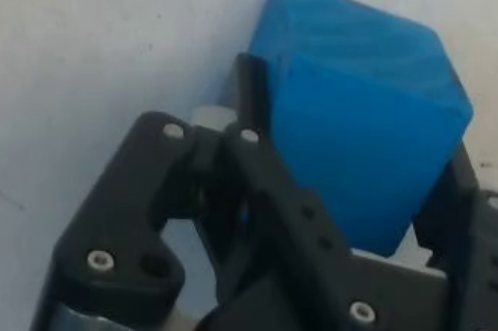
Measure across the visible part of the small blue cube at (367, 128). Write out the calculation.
Real span: about 5.1 cm
Edge pixels: (252, 86), (448, 158)
Span in the image = sqrt((448 - 252)^2 + (158 - 86)^2) = 209 px
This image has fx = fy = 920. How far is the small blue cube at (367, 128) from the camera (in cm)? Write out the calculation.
Depth = focal length * real span / span in the image = 920 * 5.1 / 209 = 22.4 cm
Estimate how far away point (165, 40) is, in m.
0.263
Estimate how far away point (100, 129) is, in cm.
28.0
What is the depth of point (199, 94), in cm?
27.4
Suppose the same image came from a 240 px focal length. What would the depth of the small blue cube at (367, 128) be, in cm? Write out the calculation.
Depth = focal length * real span / span in the image = 240 * 5.1 / 209 = 5.9 cm
